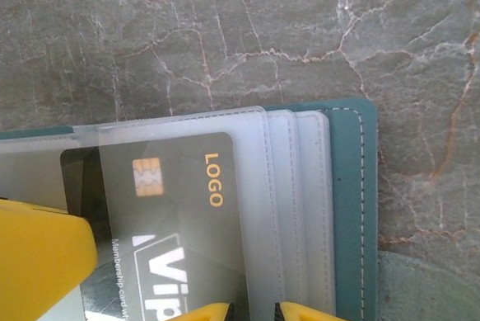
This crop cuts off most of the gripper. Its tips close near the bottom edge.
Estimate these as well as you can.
EE vertical move in image to aim at the dark credit card near (177,231)	Up
lateral correction for the dark credit card near (177,231)	Left: 2cm
